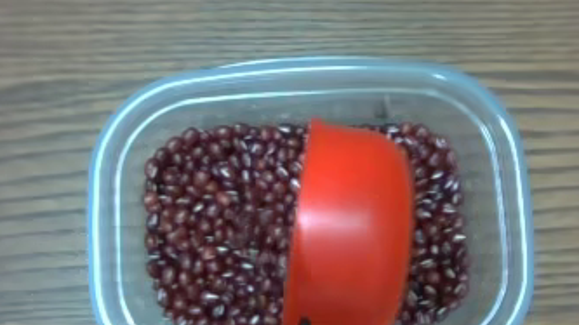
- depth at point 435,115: 9.0 inches.
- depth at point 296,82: 8.3 inches.
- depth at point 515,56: 11.3 inches.
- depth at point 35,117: 11.2 inches.
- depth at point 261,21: 11.5 inches.
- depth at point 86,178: 11.0 inches.
